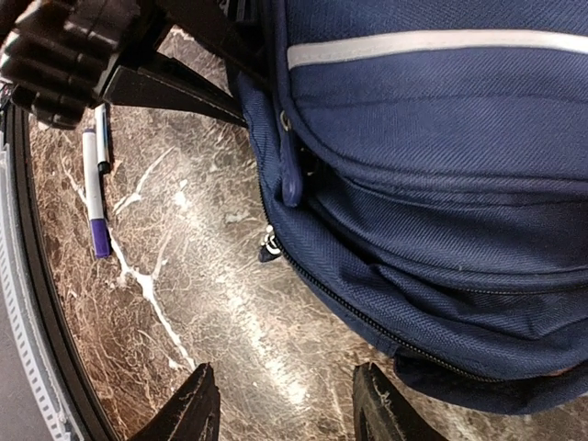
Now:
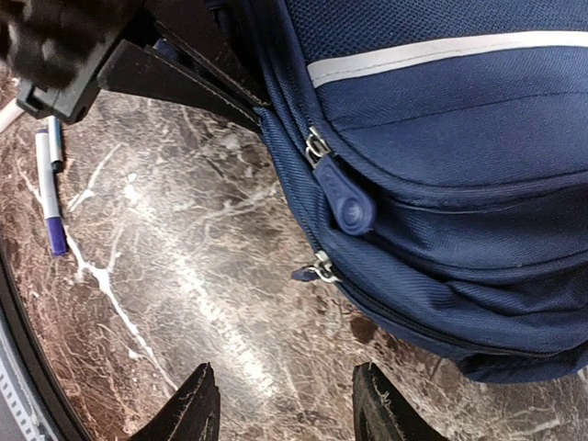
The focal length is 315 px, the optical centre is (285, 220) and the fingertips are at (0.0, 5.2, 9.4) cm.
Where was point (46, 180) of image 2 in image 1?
[91, 181]
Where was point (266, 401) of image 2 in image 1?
[309, 421]
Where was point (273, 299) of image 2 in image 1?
[326, 319]
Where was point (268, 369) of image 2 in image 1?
[315, 390]
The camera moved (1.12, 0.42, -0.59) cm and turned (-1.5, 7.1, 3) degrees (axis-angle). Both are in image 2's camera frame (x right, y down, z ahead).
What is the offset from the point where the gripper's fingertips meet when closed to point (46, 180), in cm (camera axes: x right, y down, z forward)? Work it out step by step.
In image 1: (91, 181)
Lens distortion: too large to triangulate
Estimated depth ≈ 21.2 cm
Right of the camera ≈ -20.3 cm
Down from the camera ≈ -3.4 cm
Offset = (right, down, depth) − fingertips = (-20.3, -3.4, 21.2) − (0.0, 5.2, 9.4) = (-20.3, -8.6, 11.8) cm
Between the fingers? no
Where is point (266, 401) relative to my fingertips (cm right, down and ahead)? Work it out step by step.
In image 1: (309, 421)
Lens distortion: too large to triangulate
Estimated depth ≈ 16.6 cm
Right of the camera ≈ -1.1 cm
Down from the camera ≈ 10.7 cm
Offset = (right, down, depth) − fingertips = (-1.1, 10.7, 16.6) − (0.0, 5.2, 9.4) = (-1.1, 5.5, 7.2) cm
Between the fingers? no
